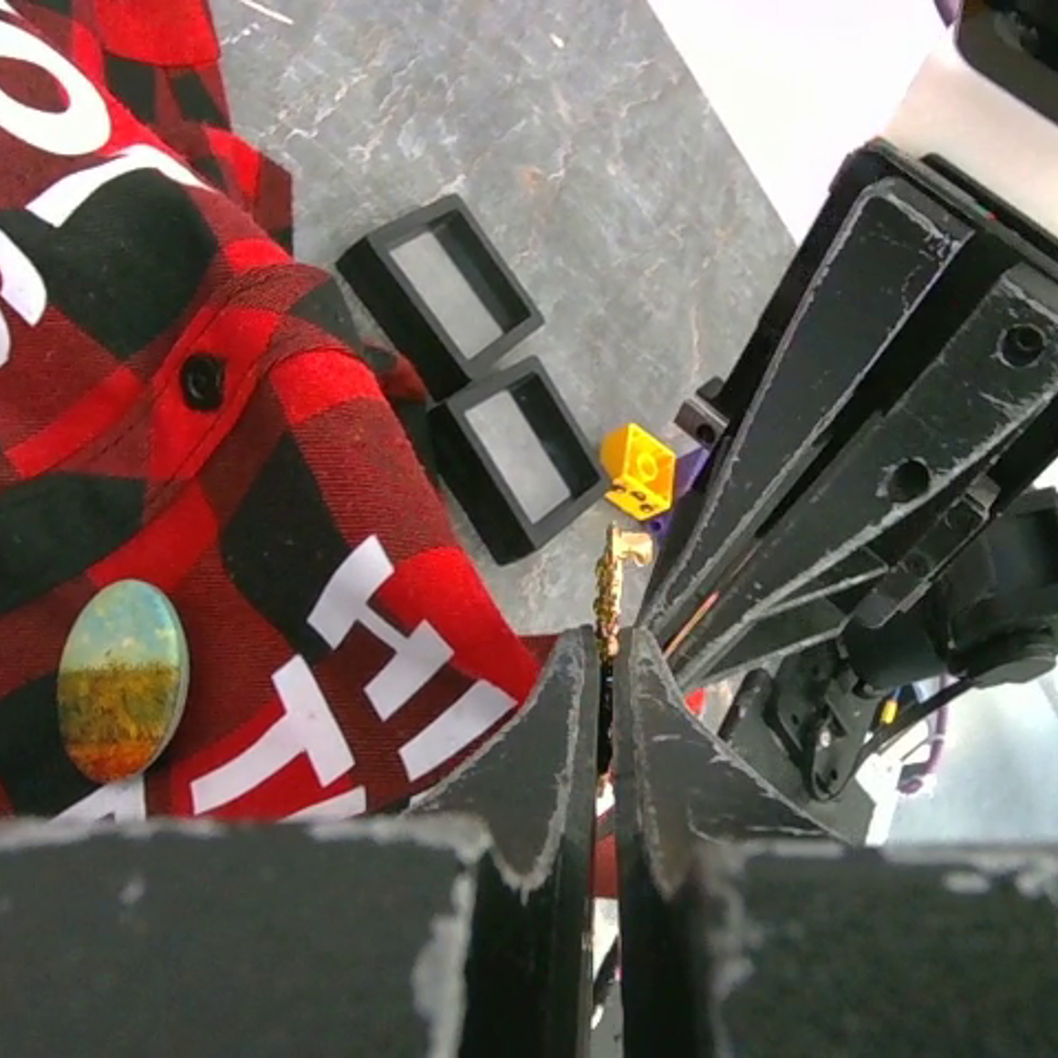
The oval iridescent pin at 122,682 lies at a distance from the garment at 25,384 of about 0.075 m.
In the real world, the longest dimension of the oval iridescent pin at 122,682 is about 0.043 m.
